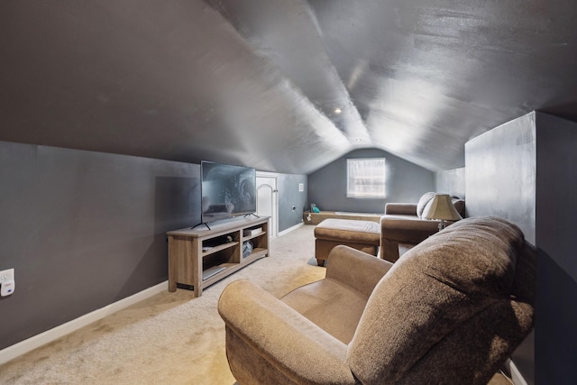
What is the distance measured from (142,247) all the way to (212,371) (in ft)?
4.73

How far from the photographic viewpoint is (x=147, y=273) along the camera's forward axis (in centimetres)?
248

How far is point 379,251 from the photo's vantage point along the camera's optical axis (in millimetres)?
3074

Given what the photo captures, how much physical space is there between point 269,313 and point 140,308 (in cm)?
189

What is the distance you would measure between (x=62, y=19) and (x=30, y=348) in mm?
2022

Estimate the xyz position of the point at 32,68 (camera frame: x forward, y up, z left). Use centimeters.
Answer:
(126, 63, 129)

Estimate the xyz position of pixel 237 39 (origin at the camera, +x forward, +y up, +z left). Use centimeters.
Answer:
(162, 99, 33)

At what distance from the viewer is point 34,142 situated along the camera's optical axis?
5.52ft

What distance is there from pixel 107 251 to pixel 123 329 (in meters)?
0.66

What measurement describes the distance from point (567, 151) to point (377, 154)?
5.71m

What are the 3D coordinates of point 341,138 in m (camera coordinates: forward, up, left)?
(5.19, 1.12, -1.09)

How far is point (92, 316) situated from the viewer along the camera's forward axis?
6.61 feet

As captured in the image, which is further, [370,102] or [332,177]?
[332,177]

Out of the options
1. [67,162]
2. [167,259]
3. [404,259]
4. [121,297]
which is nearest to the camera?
[404,259]

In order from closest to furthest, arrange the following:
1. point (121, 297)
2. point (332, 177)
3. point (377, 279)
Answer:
1. point (377, 279)
2. point (121, 297)
3. point (332, 177)

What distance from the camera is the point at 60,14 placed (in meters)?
1.10

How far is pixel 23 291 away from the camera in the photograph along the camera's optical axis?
1.66 metres

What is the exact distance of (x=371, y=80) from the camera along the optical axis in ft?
6.72

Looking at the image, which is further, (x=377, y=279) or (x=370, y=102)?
(x=370, y=102)

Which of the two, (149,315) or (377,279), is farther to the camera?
(149,315)

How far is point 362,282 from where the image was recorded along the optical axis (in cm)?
154

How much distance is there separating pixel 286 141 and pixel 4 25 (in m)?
3.09

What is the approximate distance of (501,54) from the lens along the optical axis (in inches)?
40.3
